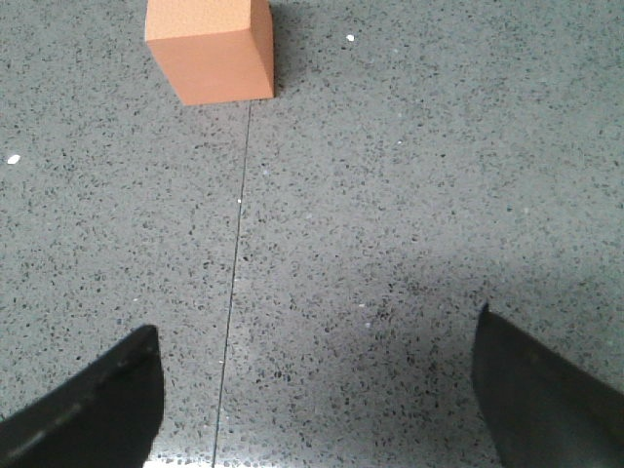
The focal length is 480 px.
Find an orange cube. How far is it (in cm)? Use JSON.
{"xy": [211, 46], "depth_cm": 26.5}
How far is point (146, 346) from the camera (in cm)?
10.2
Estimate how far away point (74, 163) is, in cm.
30.8
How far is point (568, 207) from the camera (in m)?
0.27
